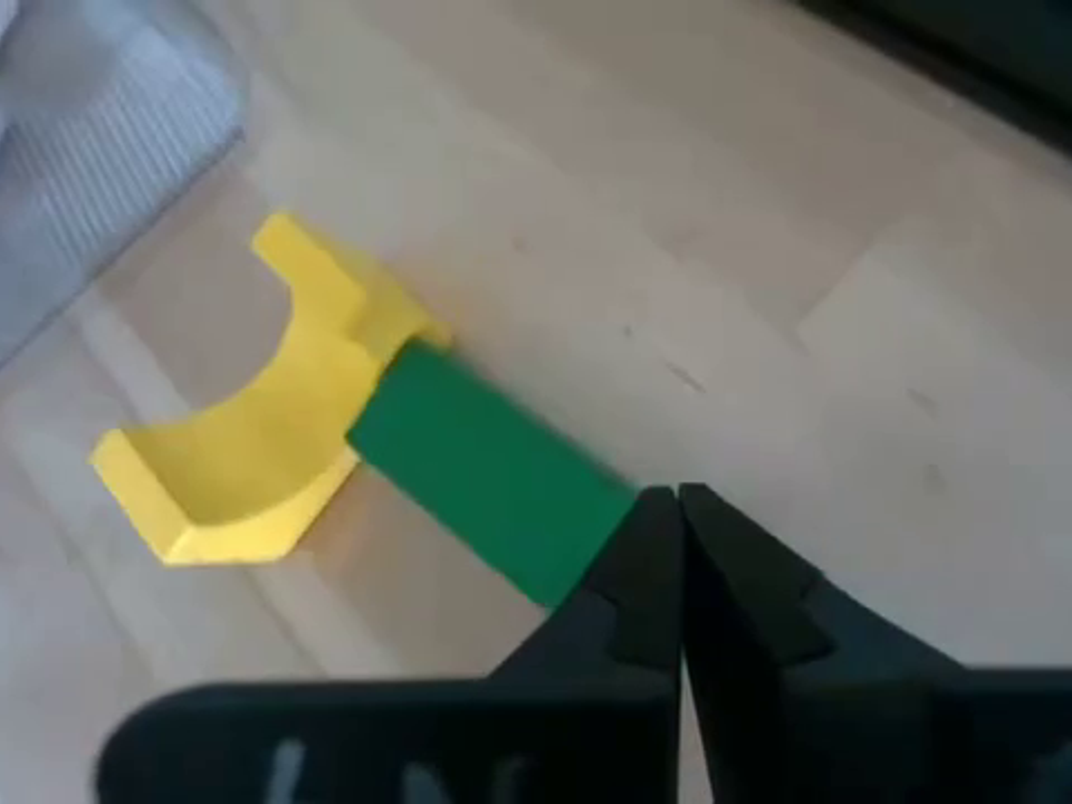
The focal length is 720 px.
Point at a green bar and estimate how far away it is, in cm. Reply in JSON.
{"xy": [487, 474], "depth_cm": 12.4}
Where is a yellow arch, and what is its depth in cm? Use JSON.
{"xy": [262, 436], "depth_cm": 13.0}
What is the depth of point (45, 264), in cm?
18.0
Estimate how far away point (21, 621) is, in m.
0.164
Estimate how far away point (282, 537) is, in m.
0.137
